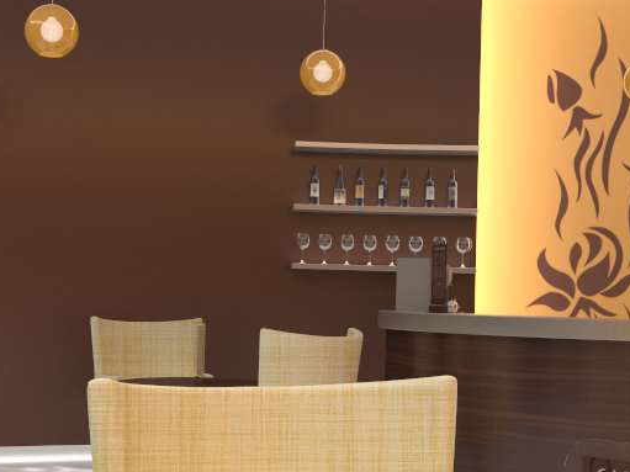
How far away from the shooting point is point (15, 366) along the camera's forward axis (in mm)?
7443

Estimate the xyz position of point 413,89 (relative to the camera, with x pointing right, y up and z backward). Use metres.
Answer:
(0.73, 1.08, -8.08)

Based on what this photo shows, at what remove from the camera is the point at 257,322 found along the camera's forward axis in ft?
26.0

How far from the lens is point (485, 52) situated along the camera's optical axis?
8.84 meters

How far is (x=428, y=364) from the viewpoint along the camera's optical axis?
5.91 m

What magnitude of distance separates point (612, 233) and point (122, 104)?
3.83 metres

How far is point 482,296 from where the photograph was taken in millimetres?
8712

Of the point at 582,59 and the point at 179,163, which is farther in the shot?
the point at 582,59

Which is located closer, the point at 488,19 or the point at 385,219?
the point at 385,219

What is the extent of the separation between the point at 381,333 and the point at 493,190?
1619mm

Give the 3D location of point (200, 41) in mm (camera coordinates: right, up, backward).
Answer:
(-828, 1405, -7960)

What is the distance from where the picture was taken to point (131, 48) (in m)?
7.82

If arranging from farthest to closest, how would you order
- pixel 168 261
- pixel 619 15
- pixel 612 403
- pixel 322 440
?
pixel 619 15
pixel 168 261
pixel 612 403
pixel 322 440

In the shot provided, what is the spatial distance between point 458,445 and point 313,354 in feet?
3.61

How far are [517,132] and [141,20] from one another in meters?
3.06

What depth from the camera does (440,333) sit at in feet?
19.1

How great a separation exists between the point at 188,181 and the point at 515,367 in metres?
3.27

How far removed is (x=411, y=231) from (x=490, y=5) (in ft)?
6.93

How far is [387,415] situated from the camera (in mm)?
2130

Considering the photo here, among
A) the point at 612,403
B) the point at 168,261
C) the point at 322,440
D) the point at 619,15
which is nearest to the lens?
the point at 322,440

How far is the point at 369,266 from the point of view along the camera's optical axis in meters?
7.76

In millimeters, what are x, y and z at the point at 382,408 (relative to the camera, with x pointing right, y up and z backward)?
(133, -339, -2135)

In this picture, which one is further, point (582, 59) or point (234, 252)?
point (582, 59)
